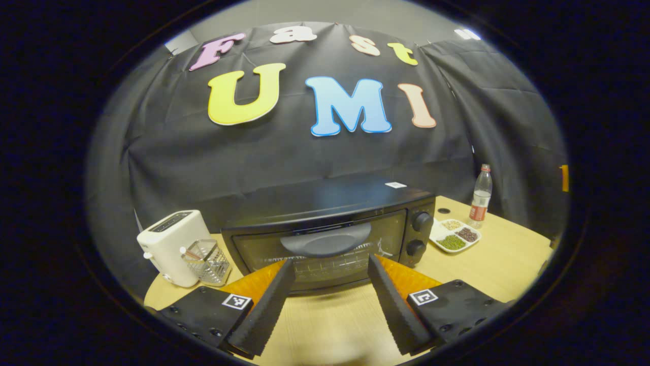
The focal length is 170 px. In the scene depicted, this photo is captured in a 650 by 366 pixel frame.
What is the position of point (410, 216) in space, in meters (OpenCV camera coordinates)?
(0.140, 0.058, 0.239)

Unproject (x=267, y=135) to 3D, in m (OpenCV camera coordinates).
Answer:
(-0.214, -0.213, 0.550)

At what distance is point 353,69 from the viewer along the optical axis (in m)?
0.589

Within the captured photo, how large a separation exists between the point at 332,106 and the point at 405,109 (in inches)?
15.14

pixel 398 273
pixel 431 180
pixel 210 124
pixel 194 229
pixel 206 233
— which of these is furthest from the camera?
pixel 431 180

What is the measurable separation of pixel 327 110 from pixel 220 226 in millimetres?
707

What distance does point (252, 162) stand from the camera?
55.5 cm

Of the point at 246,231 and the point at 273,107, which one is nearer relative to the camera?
the point at 246,231

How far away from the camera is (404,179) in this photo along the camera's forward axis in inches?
26.87

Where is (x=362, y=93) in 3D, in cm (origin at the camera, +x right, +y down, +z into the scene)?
(16.8, -47.4, 60.7)

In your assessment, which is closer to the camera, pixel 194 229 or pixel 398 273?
pixel 398 273

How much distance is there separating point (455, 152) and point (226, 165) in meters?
1.171

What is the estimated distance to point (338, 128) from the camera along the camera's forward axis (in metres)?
0.608

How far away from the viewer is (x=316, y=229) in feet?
0.692

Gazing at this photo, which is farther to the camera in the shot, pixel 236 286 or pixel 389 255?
pixel 389 255

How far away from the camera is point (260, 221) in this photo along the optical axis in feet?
0.685

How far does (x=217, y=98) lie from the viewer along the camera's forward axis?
47.6 centimetres

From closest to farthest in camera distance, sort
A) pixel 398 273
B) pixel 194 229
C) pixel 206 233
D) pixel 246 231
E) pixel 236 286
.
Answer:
pixel 236 286 → pixel 398 273 → pixel 246 231 → pixel 194 229 → pixel 206 233

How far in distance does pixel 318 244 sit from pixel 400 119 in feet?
2.425

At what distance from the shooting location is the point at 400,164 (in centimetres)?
67.5

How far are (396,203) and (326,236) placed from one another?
0.118 meters

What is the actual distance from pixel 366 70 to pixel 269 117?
21.99 inches

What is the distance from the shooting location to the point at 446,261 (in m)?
0.268
